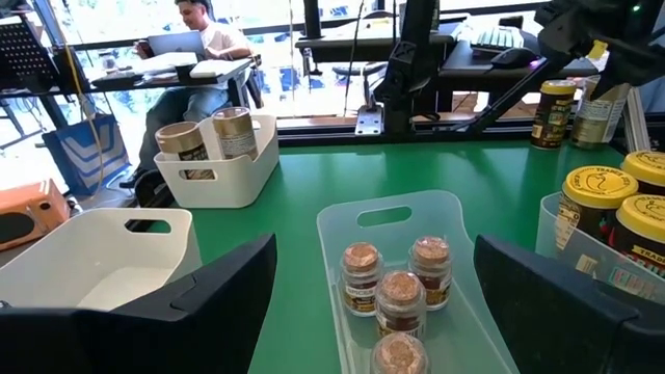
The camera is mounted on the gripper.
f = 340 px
### Taking x to grow rightward, would the offset dx = x_object - x_centre for the white bin at (96, 264) be negative or positive?
Negative

### If the image were wrongly displayed as its mirror image, which way would one look from the yellow-lidded jar at (642, 165) to find the tan-lidded jar at (361, 259), left or right?
Right

